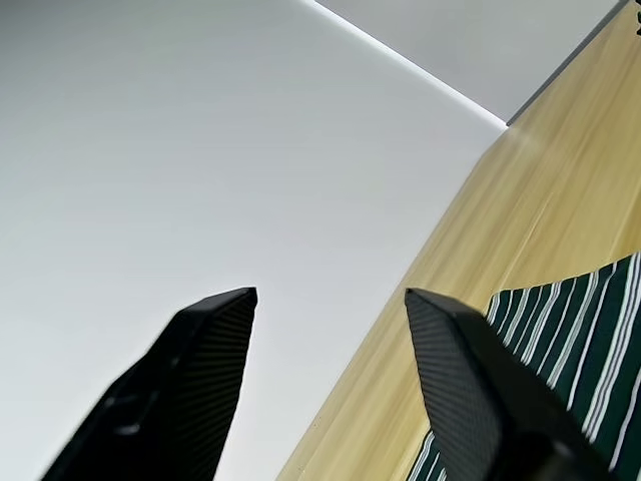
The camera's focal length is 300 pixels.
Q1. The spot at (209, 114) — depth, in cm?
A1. 68.8 cm

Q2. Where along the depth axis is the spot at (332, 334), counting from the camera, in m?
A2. 0.636 m

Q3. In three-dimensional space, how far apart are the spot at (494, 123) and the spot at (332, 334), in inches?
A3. 27.2 in

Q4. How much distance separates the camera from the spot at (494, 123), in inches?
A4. 31.5 in

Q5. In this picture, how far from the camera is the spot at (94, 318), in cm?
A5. 55.1 cm

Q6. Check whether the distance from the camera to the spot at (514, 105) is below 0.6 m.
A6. no

